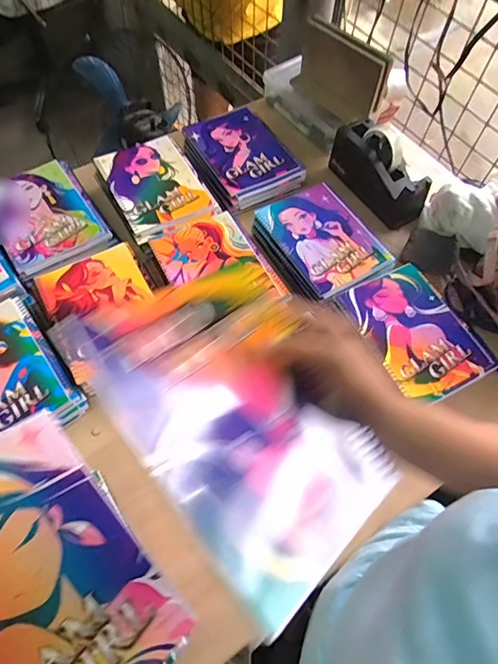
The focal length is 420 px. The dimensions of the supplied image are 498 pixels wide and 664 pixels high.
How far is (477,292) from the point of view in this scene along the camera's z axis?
73.7 centimetres

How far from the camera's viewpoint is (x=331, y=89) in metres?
0.864

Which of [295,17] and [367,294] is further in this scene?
[295,17]

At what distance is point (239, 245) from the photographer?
71.0 centimetres

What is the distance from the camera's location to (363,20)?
3.311 ft

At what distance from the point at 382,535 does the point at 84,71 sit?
1.185 m

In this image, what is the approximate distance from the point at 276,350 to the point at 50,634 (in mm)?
235

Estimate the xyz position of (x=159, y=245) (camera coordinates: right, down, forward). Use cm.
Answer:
(-14.9, -14.5, 70.1)

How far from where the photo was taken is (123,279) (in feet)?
2.184

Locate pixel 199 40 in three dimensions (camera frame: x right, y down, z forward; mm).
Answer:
(-173, -1021, 1475)

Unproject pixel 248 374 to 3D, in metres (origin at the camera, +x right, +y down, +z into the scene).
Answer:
(0.000, 0.028, 0.282)

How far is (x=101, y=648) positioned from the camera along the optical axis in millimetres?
274

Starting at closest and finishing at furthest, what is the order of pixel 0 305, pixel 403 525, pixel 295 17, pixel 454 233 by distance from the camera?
1. pixel 403 525
2. pixel 0 305
3. pixel 454 233
4. pixel 295 17

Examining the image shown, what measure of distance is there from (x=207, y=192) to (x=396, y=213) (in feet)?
1.192

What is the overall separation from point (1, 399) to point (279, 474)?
47.2 centimetres

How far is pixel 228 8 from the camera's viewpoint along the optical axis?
1.243 m

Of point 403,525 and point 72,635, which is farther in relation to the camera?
point 403,525

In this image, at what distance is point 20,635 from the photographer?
265 millimetres

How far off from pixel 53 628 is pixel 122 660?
4.9 cm

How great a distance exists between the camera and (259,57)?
4.074 ft

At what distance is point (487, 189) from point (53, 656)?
894 mm

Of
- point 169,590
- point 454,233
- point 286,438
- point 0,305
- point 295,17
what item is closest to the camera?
point 286,438

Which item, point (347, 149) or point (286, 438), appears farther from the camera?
point (347, 149)
